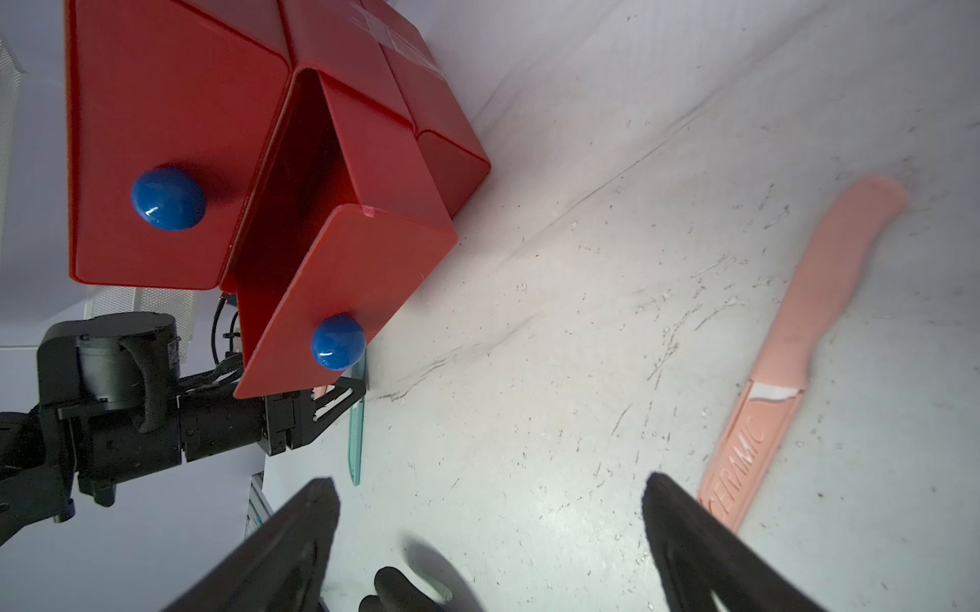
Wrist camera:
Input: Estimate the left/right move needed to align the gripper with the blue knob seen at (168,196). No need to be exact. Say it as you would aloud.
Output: Left by seventeen centimetres
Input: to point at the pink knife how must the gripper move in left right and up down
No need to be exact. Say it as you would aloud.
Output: Right by fifteen centimetres, then up by six centimetres
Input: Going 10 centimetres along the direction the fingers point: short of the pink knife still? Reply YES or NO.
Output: NO
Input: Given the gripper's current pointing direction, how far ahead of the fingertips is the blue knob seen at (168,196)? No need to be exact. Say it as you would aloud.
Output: Twelve centimetres
